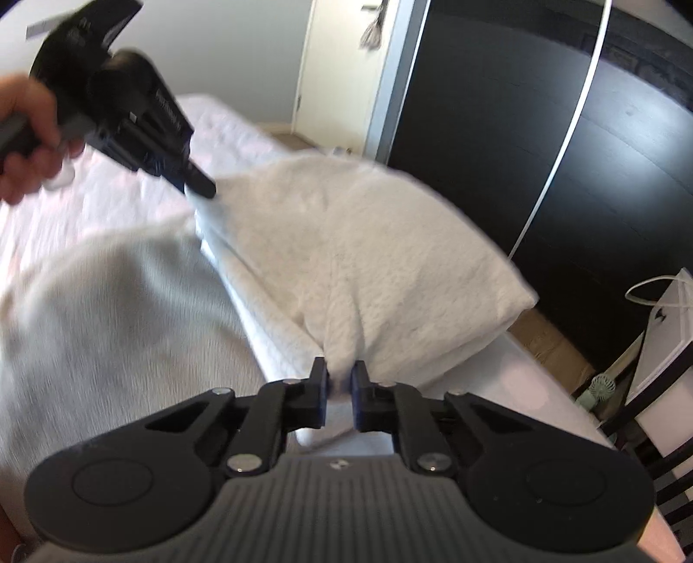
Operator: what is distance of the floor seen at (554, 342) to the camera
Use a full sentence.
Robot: The floor seen at (554, 342) appears at a camera distance of 42.2 inches.
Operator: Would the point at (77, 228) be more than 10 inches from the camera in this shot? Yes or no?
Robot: yes
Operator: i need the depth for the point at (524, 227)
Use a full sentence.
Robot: The distance from the camera to the point at (524, 227) is 43.9 inches.
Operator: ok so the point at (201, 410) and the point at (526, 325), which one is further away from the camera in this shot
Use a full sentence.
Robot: Of the two, the point at (201, 410) and the point at (526, 325), the farther is the point at (526, 325).
